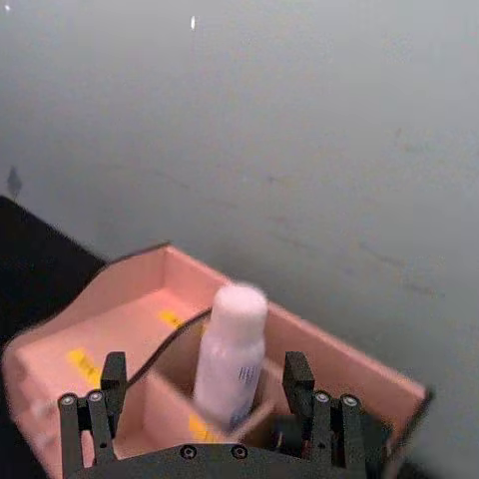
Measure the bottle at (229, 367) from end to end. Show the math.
Actual span ≈ 10.0 cm
Edges: (222, 422), (241, 283)
Span in pixels = sqrt((241 - 222)^2 + (422 - 283)^2) = 140 px
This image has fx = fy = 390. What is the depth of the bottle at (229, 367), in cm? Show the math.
Depth = focal length * actual span / span in pixels = 390 * 10.0 / 140 = 27.9 cm
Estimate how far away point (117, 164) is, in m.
0.582
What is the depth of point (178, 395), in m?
0.287
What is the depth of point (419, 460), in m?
0.382
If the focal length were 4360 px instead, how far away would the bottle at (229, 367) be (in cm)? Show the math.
Depth = focal length * actual span / span in pixels = 4360 * 10.0 / 140 = 311.4 cm
